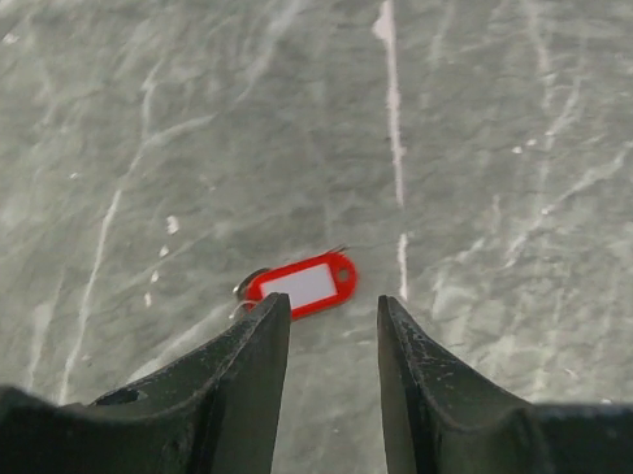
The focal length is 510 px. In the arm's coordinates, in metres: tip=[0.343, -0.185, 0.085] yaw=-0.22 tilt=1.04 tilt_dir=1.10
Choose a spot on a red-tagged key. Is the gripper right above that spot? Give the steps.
Red-tagged key: pixel (321, 281)
Spot straight below the gripper: (357, 308)
Error right in the picture ~ 0.011 m (measured in the arm's xy plane; from this camera angle, the point appears left of the landing spot)
Error up in the picture ~ 0.012 m
Picture right, in the arm's axes = (cos(yaw), sin(yaw)) = (cos(-0.22), sin(-0.22)) = (0.976, -0.218)
Picture up, in the arm's axes = (-sin(yaw), cos(yaw)) = (0.218, 0.976)
Move = error right * picture right + error up * picture up = 0.011 * (0.976, -0.218) + 0.012 * (0.218, 0.976) = (0.013, 0.009) m
Target = tip + move = (0.343, -0.185) + (0.013, 0.009) = (0.356, -0.176) m
Distance to move = sqrt(0.013**2 + 0.009**2) = 0.016 m
Lined up (within 0.02 m)? 0.016 < 0.02, so yes
